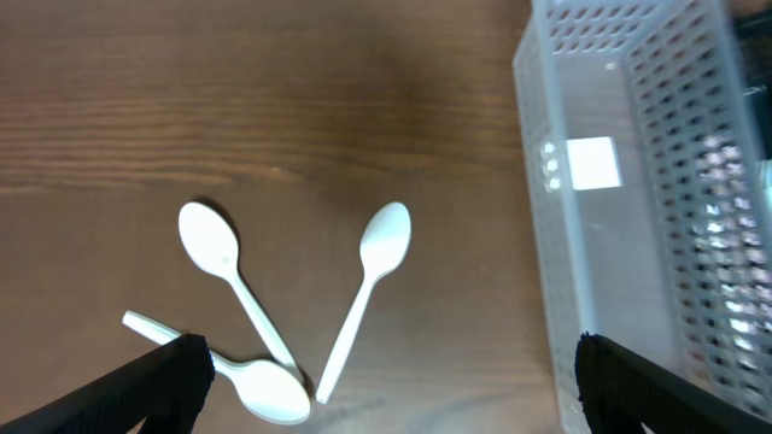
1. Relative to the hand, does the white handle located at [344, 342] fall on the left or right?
left
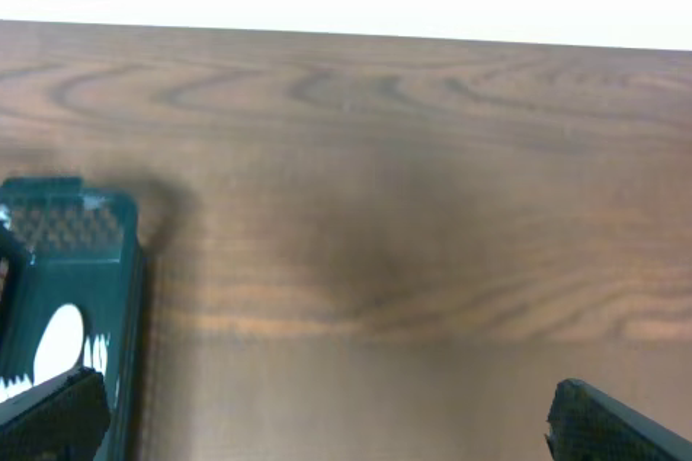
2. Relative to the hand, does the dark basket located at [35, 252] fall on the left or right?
left
